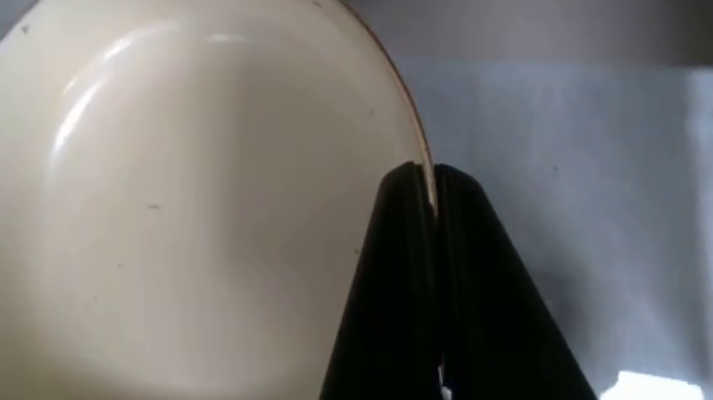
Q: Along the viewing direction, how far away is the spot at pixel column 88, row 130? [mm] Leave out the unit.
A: 176
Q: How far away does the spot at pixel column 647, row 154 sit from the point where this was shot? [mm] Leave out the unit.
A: 663
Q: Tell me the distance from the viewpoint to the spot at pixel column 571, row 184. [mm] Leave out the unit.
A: 694
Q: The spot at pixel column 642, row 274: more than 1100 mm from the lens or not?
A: no
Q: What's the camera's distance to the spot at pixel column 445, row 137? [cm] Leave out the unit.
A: 74.1
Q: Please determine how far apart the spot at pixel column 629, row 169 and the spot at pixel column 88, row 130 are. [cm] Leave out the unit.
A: 65.1
